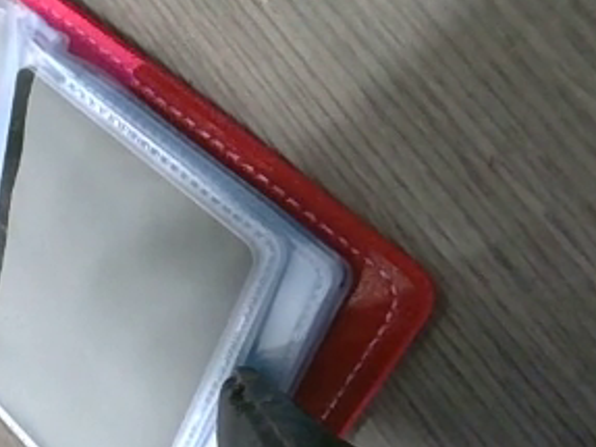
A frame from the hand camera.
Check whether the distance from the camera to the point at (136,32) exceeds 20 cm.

nope

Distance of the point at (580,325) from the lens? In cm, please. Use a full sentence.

The point at (580,325) is at a depth of 11.8 cm.

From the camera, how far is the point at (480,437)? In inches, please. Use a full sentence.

Seen from the camera, the point at (480,437) lies at a depth of 5.2 in.

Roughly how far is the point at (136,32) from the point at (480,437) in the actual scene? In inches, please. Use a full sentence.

The estimated distance from the point at (480,437) to the point at (136,32) is 3.2 in.

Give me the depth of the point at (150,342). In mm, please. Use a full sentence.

From the viewpoint of this photo, the point at (150,342) is 152 mm away.

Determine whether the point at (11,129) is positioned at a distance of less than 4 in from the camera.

nope

